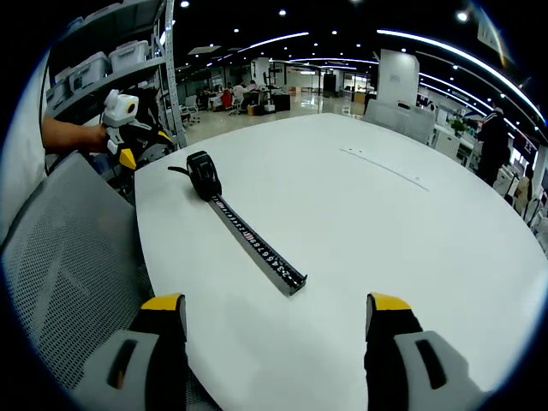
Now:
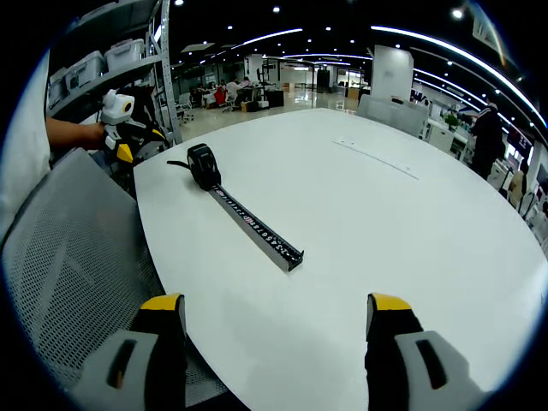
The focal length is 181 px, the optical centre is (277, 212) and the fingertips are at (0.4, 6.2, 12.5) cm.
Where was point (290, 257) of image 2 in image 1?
[292, 281]
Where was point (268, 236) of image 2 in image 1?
[269, 256]
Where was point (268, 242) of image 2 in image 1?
[269, 263]
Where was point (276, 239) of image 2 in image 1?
[278, 260]
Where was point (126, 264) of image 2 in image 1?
[122, 273]
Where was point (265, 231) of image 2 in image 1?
[266, 250]
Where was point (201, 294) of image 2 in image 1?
[201, 303]
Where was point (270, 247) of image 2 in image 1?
[270, 268]
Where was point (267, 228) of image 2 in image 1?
[268, 247]
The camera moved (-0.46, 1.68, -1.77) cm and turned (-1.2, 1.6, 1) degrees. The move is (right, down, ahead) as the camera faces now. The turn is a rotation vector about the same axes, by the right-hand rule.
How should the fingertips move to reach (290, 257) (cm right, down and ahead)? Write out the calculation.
Same point in image 1: (292, 281)
Lens distortion: too large to triangulate
Estimated depth ≈ 21.8 cm
Right of the camera ≈ 1.6 cm
Down from the camera ≈ 5.6 cm
From the fingertips = (right, down, depth) - fingertips = (1.6, 5.6, 21.8) - (0.4, 6.2, 12.5) = (1.2, -0.6, 9.3) cm
Between the fingers? no
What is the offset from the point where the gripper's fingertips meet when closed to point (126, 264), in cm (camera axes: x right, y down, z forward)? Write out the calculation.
Same point in image 1: (122, 273)
Lens distortion: too large to triangulate
Estimated depth ≈ 18.5 cm
Right of the camera ≈ -21.7 cm
Down from the camera ≈ 7.5 cm
From the fingertips = (right, down, depth) - fingertips = (-21.7, 7.5, 18.5) - (0.4, 6.2, 12.5) = (-22.1, 1.3, 6.0) cm
Between the fingers? no
